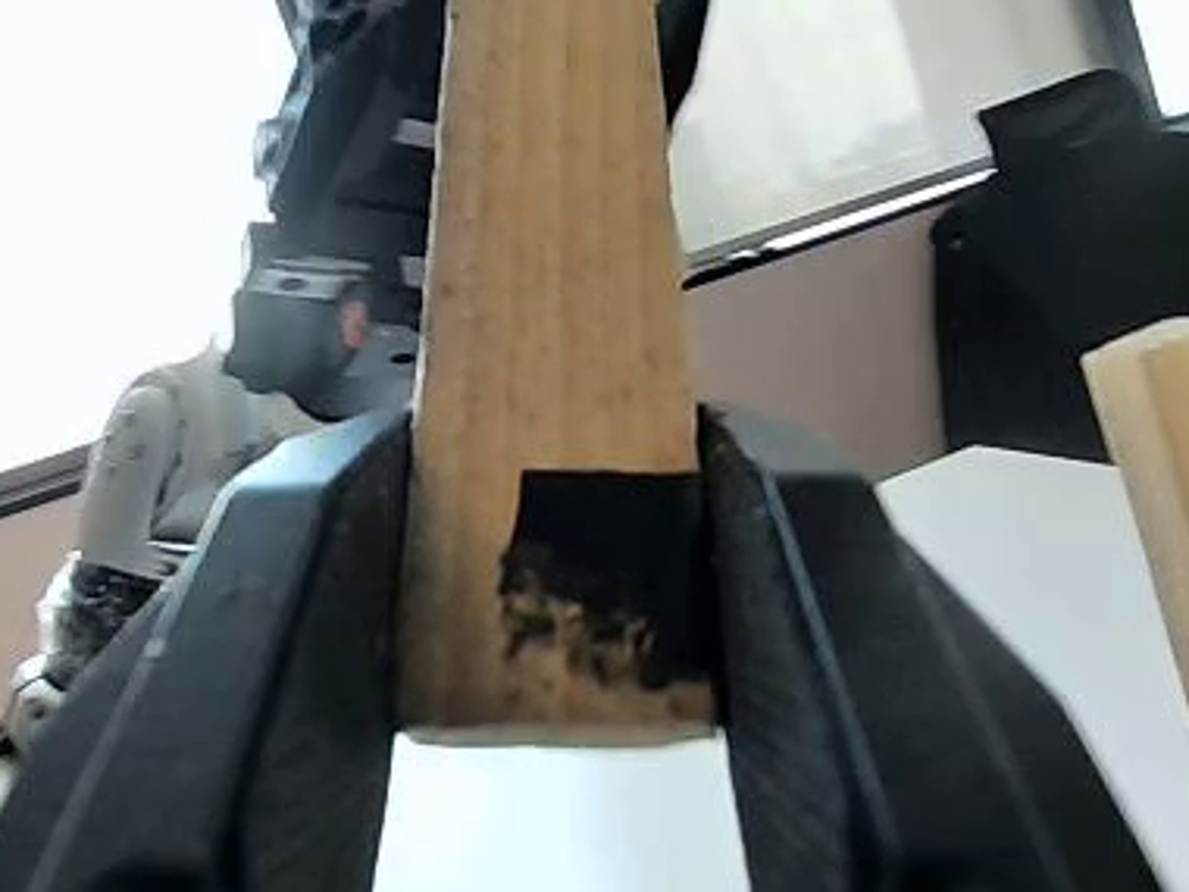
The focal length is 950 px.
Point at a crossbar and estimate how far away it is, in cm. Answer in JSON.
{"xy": [552, 195], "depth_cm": 11.0}
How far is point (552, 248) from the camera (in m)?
0.105
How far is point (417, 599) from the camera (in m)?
0.085
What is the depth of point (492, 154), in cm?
11.3
